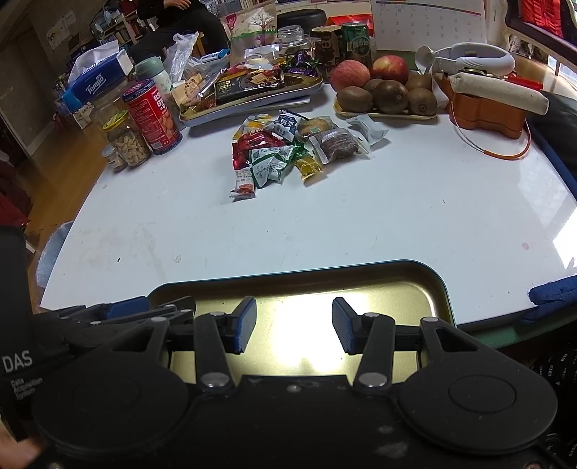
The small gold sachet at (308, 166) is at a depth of 35.9 cm.
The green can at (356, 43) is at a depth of 42.7 cm.
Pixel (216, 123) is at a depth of 52.5 cm.
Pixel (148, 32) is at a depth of 173.2 cm.
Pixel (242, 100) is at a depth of 45.3 cm.
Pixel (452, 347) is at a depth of 7.2 cm.
